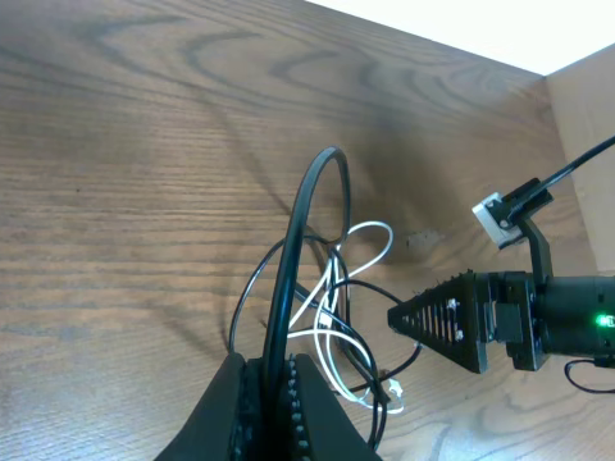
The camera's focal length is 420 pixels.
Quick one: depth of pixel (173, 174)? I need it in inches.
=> 14.1 inches
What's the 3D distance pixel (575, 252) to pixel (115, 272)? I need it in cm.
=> 82.1 centimetres
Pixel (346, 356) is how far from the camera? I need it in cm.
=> 43.3 centimetres
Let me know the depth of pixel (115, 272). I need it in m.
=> 0.311 metres
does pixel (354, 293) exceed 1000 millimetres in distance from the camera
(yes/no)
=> No
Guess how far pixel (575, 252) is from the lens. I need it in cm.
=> 81.7 centimetres
